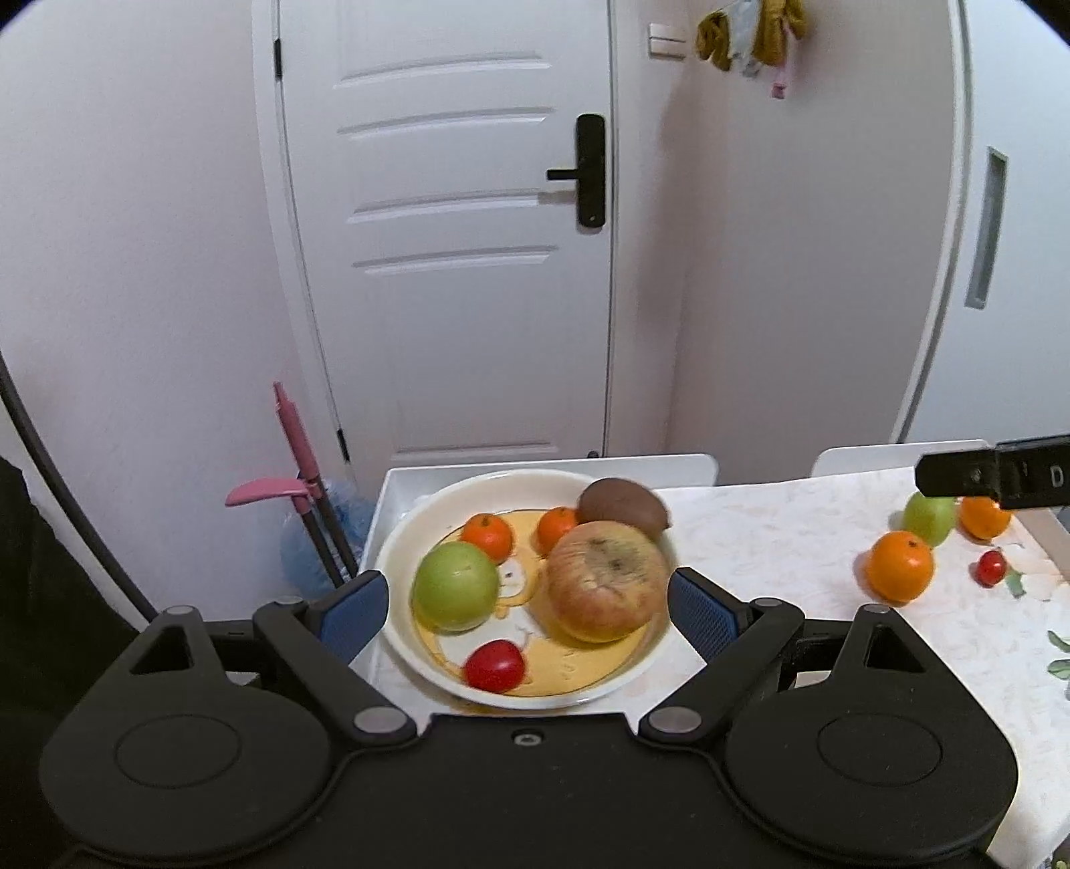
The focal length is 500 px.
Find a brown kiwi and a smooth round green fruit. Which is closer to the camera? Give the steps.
Brown kiwi: pixel (610, 499), depth ≈ 33.2 cm
Smooth round green fruit: pixel (455, 589), depth ≈ 28.1 cm
Depths: 28.1 < 33.2
Closer: smooth round green fruit
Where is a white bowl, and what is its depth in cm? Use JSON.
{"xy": [507, 490], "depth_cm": 39.4}
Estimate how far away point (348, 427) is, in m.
1.385
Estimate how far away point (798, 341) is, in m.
0.706
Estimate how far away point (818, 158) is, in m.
0.535
